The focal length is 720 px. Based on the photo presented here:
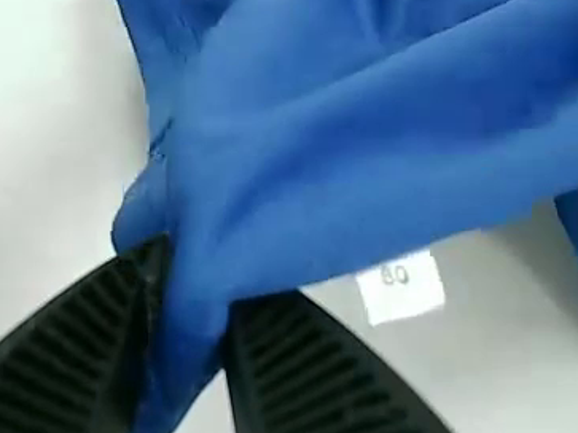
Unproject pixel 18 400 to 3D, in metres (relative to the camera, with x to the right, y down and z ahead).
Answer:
(-0.034, 0.023, 0.090)

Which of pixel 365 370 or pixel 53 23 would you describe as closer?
pixel 365 370

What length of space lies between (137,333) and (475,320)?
192mm

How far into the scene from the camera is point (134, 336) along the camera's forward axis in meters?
0.111

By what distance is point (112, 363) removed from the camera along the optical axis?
100 mm

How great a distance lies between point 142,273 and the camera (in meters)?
0.121

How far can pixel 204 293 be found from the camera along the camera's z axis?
0.380 feet

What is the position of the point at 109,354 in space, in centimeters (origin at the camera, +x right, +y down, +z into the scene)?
(-2.5, 1.9, 10.1)

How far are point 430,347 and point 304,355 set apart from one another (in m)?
0.188

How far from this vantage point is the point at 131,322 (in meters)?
0.109

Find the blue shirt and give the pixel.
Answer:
[416, 75]

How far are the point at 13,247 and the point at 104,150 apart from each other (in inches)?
2.47

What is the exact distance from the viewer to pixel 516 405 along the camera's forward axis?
0.917 ft

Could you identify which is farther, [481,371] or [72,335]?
[481,371]

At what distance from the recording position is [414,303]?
0.279 meters

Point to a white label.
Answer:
[397,282]

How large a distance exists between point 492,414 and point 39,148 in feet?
0.705

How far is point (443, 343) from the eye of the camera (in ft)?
0.929
